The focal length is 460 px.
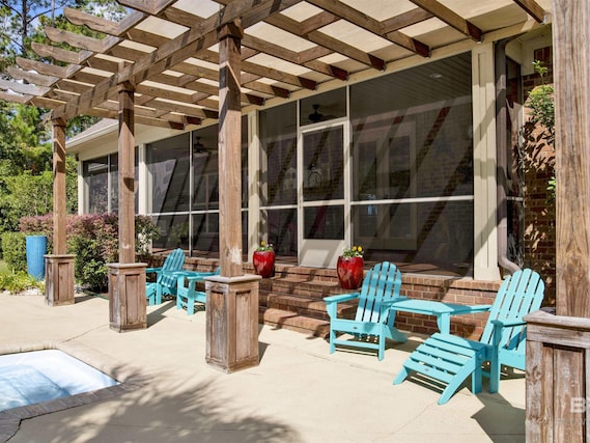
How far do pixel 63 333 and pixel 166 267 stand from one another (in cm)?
251

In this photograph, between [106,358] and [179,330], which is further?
[179,330]

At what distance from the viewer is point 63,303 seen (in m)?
7.26

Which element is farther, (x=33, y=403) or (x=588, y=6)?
(x=33, y=403)

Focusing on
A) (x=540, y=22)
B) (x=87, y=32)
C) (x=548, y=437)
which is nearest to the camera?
(x=548, y=437)

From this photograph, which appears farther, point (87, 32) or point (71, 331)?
point (87, 32)

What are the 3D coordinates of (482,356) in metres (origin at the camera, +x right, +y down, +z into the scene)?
(1.32, 0.95, 3.21)

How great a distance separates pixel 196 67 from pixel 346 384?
407cm

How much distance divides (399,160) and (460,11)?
3.74 m

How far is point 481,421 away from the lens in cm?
283

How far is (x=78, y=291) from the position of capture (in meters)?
8.89

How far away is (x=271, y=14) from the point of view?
376cm

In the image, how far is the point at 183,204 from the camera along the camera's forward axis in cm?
941

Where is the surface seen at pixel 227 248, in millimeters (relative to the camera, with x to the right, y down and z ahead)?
(-569, 229, 3912)

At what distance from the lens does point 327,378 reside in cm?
370

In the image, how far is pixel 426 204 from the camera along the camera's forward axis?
26.3 feet

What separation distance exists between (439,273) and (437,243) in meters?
2.33

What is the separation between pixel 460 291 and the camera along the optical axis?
468cm

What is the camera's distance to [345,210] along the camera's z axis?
241 inches

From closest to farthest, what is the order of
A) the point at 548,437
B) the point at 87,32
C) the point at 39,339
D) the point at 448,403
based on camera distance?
the point at 548,437 < the point at 448,403 < the point at 39,339 < the point at 87,32

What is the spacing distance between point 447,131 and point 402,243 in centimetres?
212

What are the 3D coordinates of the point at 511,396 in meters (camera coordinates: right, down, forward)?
(1.55, 1.25, 3.24)

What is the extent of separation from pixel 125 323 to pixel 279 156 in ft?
11.3
